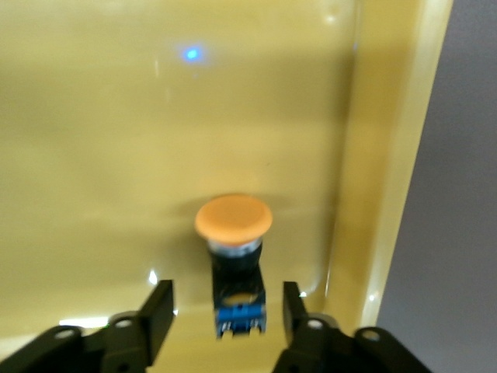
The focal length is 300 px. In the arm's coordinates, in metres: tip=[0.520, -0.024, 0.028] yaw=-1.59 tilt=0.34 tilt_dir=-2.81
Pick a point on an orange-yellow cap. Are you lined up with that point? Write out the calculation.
Orange-yellow cap: pixel (234, 219)
Spot straight below the gripper: (230, 297)
Gap right in the picture ≈ 0.004 m
Gap up in the picture ≈ 0.043 m
Picture right, in the arm's axes = (cos(yaw), sin(yaw)) = (cos(-1.59), sin(-1.59)) = (-0.019, -1.000)
Picture up, in the arm's axes = (-sin(yaw), cos(yaw)) = (1.000, -0.019)
Move = gap right × picture right + gap up × picture up = 0.004 × (-0.019, -1.000) + 0.043 × (1.000, -0.019) = (0.043, -0.005) m
Goal = tip + move = (0.520, -0.024) + (0.043, -0.005) = (0.563, -0.029) m
Length of the move = √(0.043² + (-0.005)²) = 0.043 m
Lined up (within 0.02 m)? 0.043 ≥ 0.02, so no
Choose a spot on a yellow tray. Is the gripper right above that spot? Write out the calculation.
Yellow tray: pixel (147, 109)
Spot straight below the gripper: (230, 297)
Gap right in the picture ≈ -0.035 m
Gap up in the picture ≈ 0.097 m
Picture right, in the arm's axes = (cos(yaw), sin(yaw)) = (cos(-1.59), sin(-1.59)) = (-0.019, -1.000)
Picture up, in the arm's axes = (-sin(yaw), cos(yaw)) = (1.000, -0.019)
Move = gap right × picture right + gap up × picture up = -0.035 × (-0.019, -1.000) + 0.097 × (1.000, -0.019) = (0.098, 0.033) m
Goal = tip + move = (0.520, -0.024) + (0.098, 0.033) = (0.618, 0.009) m
Length of the move = √(0.098² + 0.033²) = 0.103 m
Lined up (within 0.02 m)? 0.103 ≥ 0.02, so no
